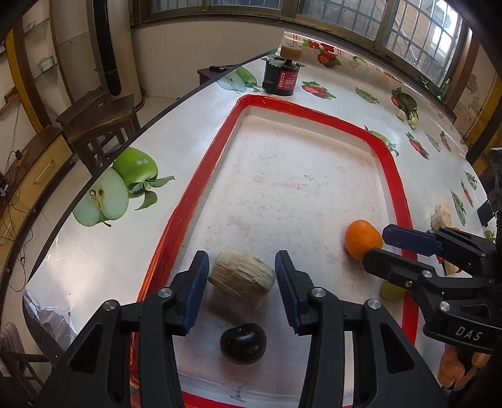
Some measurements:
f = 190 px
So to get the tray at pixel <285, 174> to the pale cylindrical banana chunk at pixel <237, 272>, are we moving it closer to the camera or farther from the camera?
closer
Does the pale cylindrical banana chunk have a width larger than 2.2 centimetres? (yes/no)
Yes
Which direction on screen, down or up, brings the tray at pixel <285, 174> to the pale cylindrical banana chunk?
down
